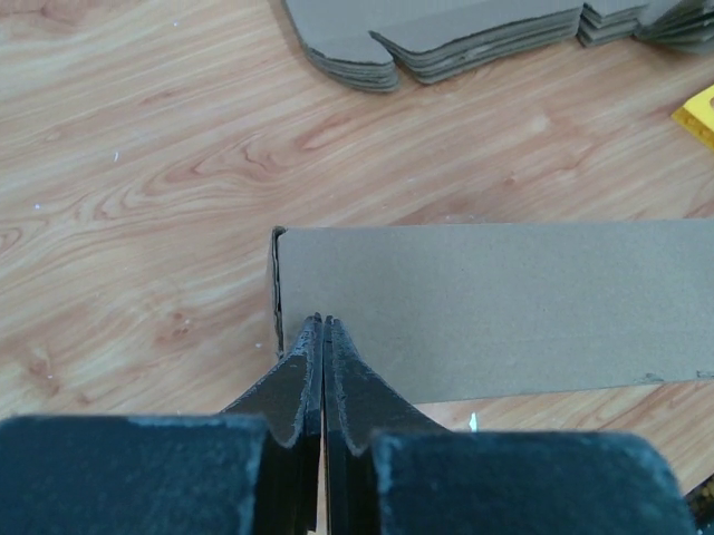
Comparing how far the surface at (664, 369) and the surface at (87, 397) are from the camera, the nearer is the surface at (664, 369).
In the real scene, the surface at (664, 369) and the surface at (440, 314) are separated by 77 mm, point to point.
The Euclidean distance from the surface at (501, 123) to the surface at (438, 222) measures 110 mm.
